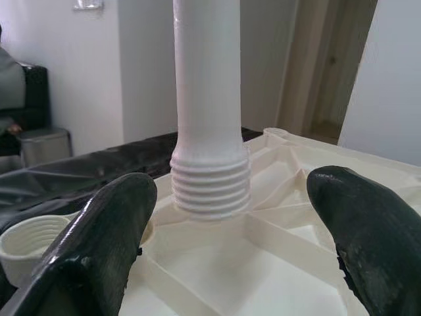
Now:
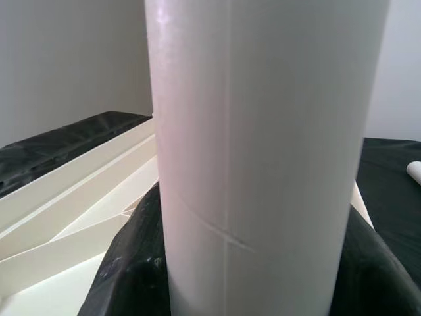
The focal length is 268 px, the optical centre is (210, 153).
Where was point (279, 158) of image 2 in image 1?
out of view
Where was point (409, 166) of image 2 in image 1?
out of view
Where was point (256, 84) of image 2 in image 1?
out of view
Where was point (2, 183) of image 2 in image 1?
[146, 168]
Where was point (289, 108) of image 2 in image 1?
out of view
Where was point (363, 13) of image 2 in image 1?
out of view
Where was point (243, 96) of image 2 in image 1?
out of view
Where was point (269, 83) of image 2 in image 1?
out of view
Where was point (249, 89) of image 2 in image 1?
out of view
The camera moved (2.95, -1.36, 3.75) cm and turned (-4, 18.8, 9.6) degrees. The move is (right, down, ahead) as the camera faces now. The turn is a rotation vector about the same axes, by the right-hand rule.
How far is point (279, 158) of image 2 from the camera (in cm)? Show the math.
Same point in image 1: out of view, so can't triangulate
Depth ≈ 5.0 cm
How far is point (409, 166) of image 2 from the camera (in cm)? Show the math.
Same point in image 1: out of view, so can't triangulate
Depth ≈ 39.2 cm
